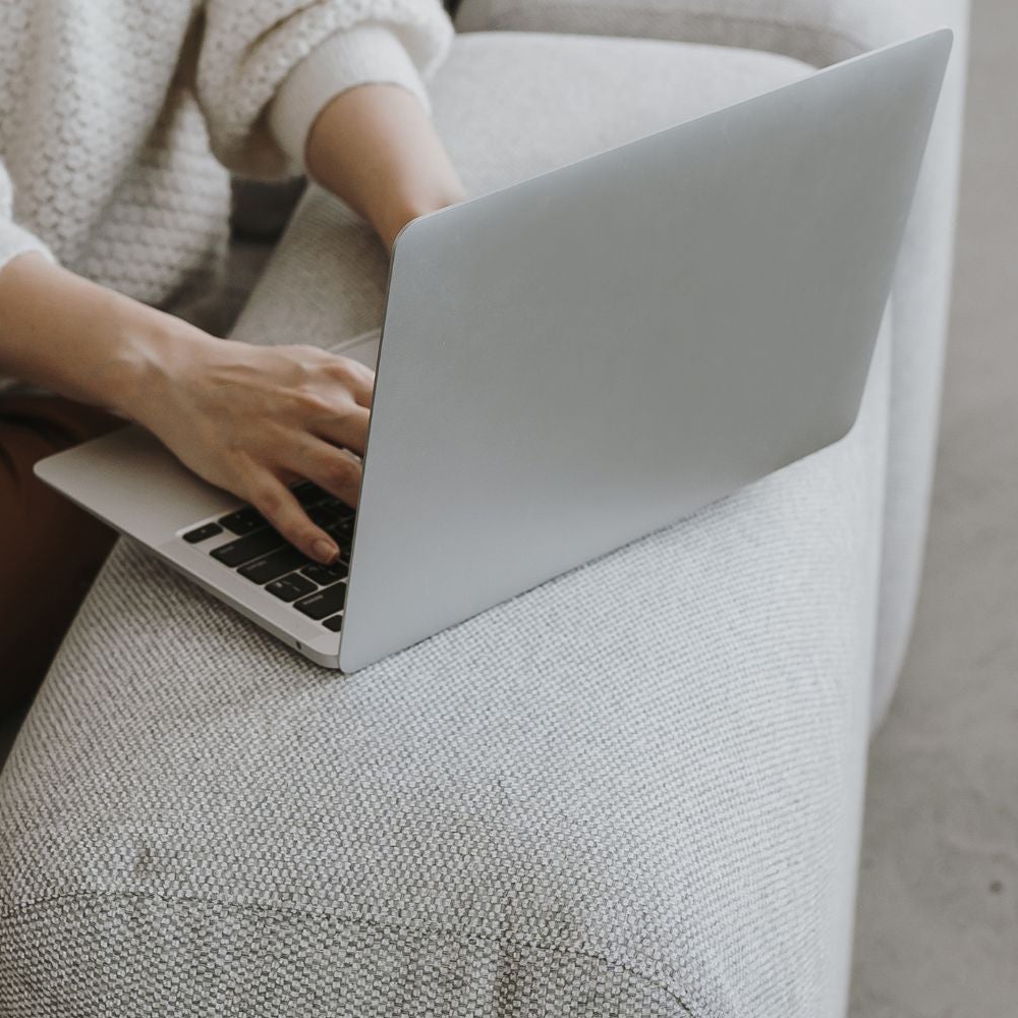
**Question:** What's the z-distance of the silver laptop at (576, 363) from the camera? No need to be exact. Tell me briefly.
**Answer:** Close to 101cm.

